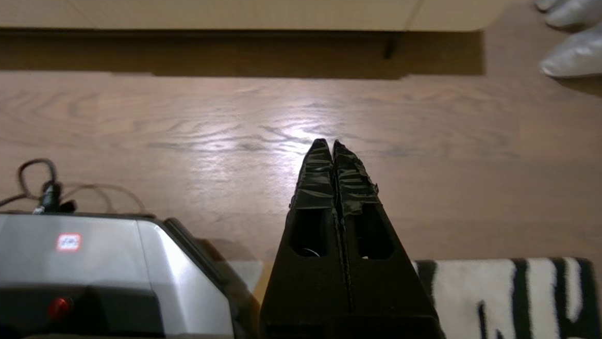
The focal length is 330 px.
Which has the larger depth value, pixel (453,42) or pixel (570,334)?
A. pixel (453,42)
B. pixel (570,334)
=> A
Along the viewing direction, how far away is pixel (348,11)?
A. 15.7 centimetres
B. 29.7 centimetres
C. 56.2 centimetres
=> C
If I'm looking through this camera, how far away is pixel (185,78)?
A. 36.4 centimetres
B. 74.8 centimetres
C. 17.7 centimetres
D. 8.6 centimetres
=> B
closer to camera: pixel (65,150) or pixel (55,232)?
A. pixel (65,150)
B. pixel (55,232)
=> B
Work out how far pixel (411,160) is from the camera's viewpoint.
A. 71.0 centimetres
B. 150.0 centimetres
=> A
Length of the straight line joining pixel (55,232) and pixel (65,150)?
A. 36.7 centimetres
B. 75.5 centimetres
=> A
